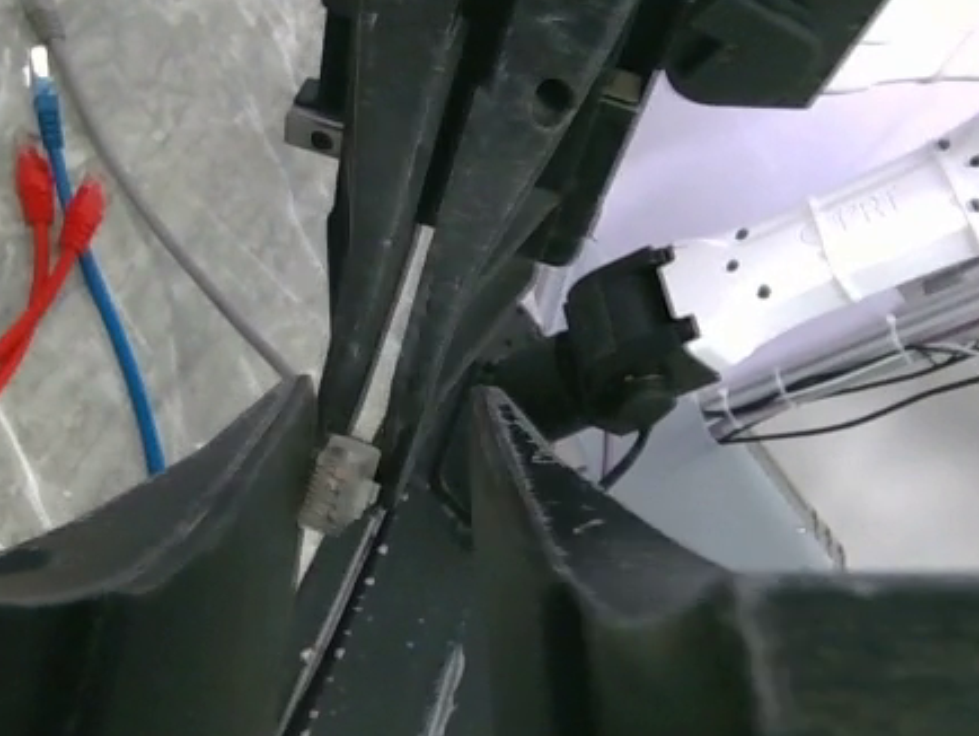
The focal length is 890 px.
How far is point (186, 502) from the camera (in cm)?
9.2
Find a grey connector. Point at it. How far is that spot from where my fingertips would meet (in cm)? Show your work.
Where the fingertips would meet: pixel (388, 404), depth ≈ 14.9 cm
Grey connector: pixel (344, 486), depth ≈ 14.6 cm
Ahead = object depth − fingertip depth = 14.6 − 14.9 = -0.3 cm
Right of the fingertips ≈ -0.7 cm
Down from the fingertips ≈ 1.3 cm
Distance = √(ahead² + right² + down²) = √((-0.3)² + (-0.7)² + 1.3²) = 1.5 cm
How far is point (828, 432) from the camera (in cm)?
84.3
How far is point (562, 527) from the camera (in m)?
0.087
